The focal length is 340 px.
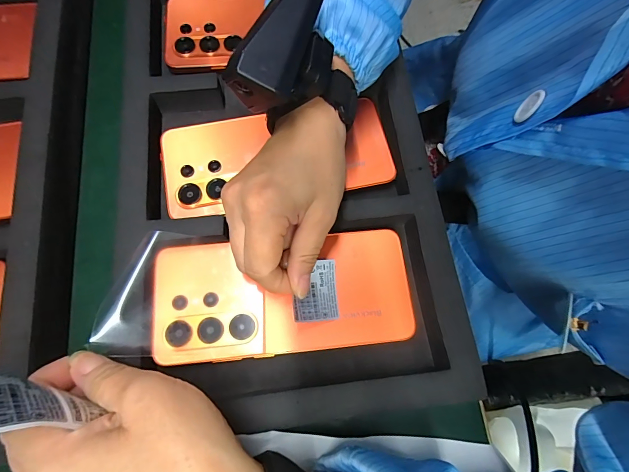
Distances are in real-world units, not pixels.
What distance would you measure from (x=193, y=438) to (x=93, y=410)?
5.0cm

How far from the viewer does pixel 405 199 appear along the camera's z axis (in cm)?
23.9

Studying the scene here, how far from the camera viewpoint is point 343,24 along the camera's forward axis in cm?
20.6

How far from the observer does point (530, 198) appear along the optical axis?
21.7cm

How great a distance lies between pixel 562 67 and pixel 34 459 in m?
0.307

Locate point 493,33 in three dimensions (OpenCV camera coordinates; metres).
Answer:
(0.123, -0.139, 0.233)

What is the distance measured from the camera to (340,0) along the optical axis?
20.3 centimetres

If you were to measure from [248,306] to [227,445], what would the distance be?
90 mm

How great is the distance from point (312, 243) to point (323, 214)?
0.019m

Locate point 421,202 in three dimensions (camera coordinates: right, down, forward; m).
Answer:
(0.075, -0.023, 0.238)

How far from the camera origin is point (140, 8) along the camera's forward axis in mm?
275

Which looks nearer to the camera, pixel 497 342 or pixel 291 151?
pixel 291 151

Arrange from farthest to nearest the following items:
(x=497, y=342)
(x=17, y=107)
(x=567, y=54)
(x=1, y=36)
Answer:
(x=497, y=342), (x=1, y=36), (x=17, y=107), (x=567, y=54)

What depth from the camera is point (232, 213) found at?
0.195 metres

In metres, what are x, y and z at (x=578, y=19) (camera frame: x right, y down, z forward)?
(0.138, -0.114, 0.179)

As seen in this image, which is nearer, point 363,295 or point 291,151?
point 291,151

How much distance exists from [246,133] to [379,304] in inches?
6.17

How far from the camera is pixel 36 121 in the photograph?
0.791ft

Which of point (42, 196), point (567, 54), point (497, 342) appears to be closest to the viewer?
point (567, 54)

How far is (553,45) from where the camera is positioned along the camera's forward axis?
19.1 cm

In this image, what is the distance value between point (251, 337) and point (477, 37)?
26.6 centimetres

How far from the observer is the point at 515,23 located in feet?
0.716

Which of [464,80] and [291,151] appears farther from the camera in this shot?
[464,80]
